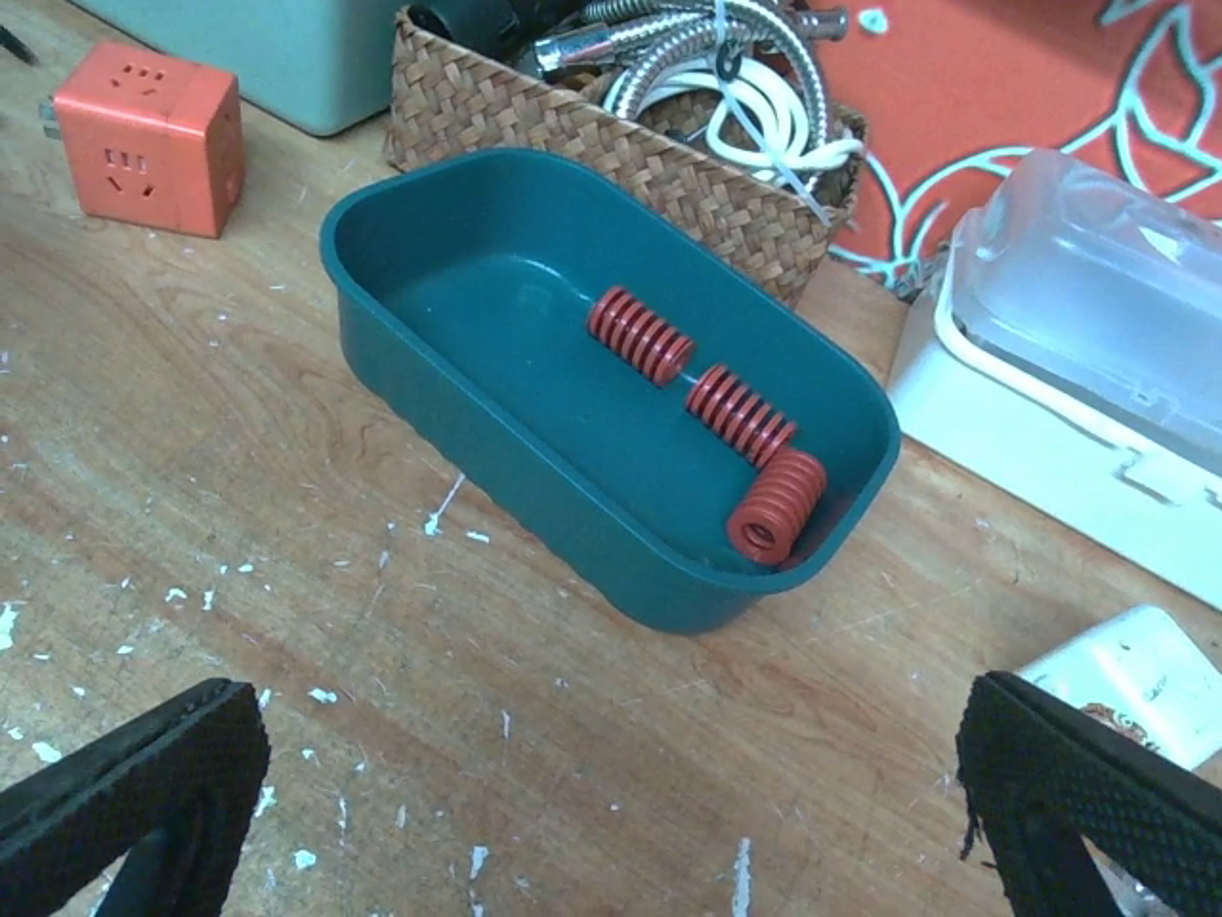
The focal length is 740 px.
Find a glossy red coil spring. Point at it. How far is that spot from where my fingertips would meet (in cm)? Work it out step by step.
Where the fingertips would meet: pixel (611, 710), depth ~ 9.6 cm
Glossy red coil spring: pixel (621, 319), depth ~ 37.5 cm
Forward = object depth - fingertip depth = 37.5 - 9.6 = 27.9 cm
Right of the fingertips ~ 0.8 cm
Down from the fingertips ~ -10.1 cm
Distance = sqrt(forward**2 + right**2 + down**2) = sqrt(27.9**2 + 0.8**2 + (-10.1)**2) = 29.7 cm
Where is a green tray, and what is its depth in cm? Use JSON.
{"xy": [472, 262], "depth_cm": 39.2}
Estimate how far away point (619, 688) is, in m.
0.280
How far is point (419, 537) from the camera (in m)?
0.295
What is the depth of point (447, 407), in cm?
28.5
